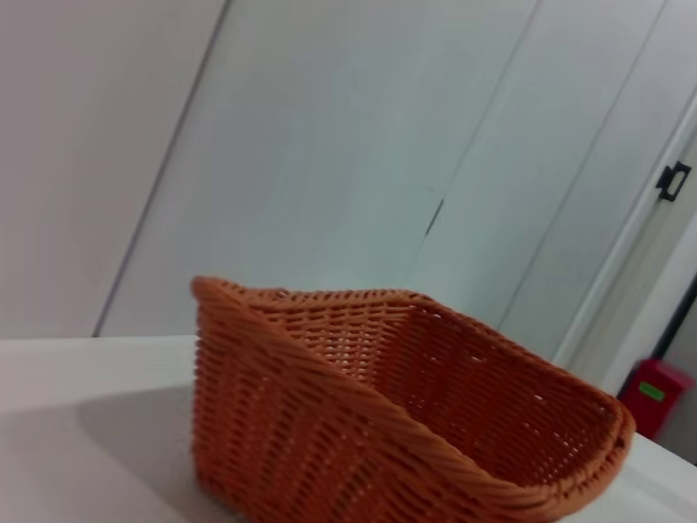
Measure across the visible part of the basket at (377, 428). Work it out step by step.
Actual span ~ 23.3 cm
Opposite edges: (195, 421), (626, 450)
Apparent span = sqrt((626 - 195)**2 + (450 - 421)**2) = 432 px
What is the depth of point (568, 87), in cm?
82.7
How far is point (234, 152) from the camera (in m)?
0.491
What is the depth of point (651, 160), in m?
1.196
